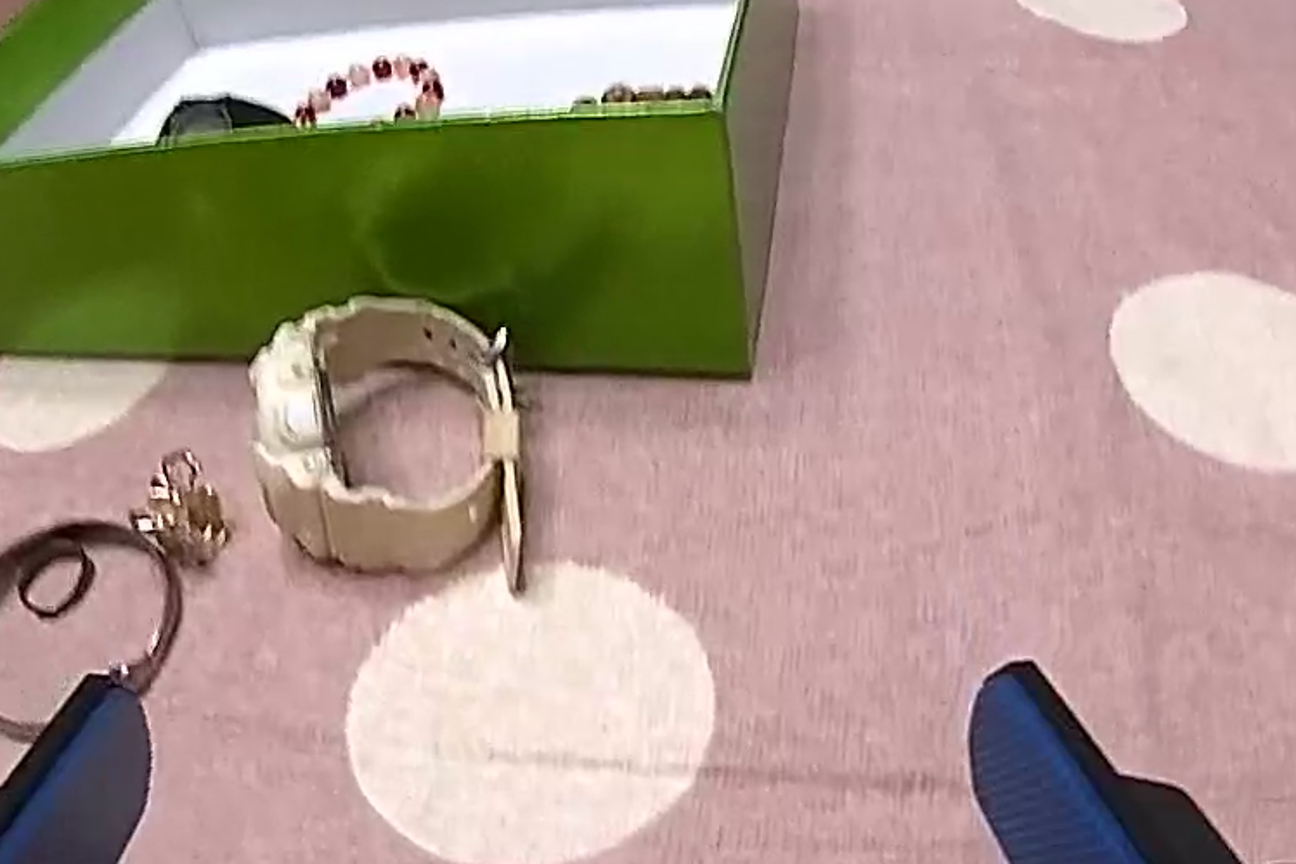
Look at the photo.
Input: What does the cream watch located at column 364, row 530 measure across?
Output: 56 millimeters
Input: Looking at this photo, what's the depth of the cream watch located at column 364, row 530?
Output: 219 millimeters
